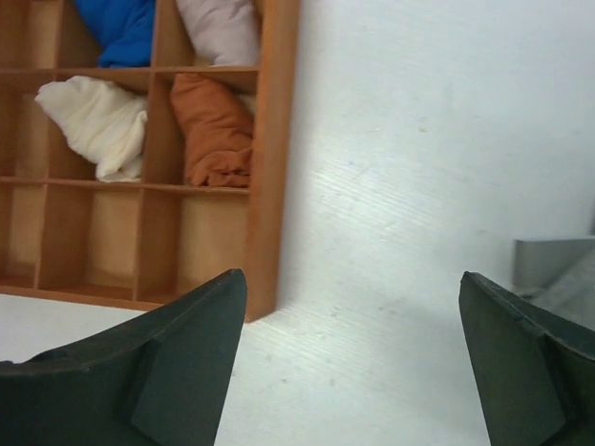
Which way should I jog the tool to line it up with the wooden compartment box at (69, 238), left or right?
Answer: Left.
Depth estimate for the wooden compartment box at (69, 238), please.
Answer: ~33.0 centimeters.
